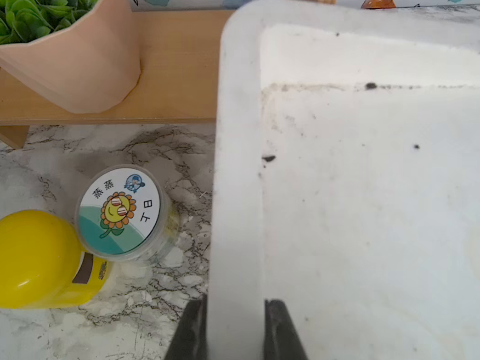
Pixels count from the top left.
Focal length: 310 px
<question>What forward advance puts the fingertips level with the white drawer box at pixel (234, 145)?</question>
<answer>2.3 cm.</answer>
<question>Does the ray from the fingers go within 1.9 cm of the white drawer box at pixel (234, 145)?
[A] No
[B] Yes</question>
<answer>[A] No</answer>
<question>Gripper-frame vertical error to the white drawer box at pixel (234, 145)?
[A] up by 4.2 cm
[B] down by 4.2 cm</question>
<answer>[A] up by 4.2 cm</answer>
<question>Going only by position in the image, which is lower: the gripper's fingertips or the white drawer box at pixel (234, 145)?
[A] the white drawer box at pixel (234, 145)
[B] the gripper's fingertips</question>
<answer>[B] the gripper's fingertips</answer>
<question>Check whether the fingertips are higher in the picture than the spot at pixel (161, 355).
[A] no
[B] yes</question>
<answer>[B] yes</answer>
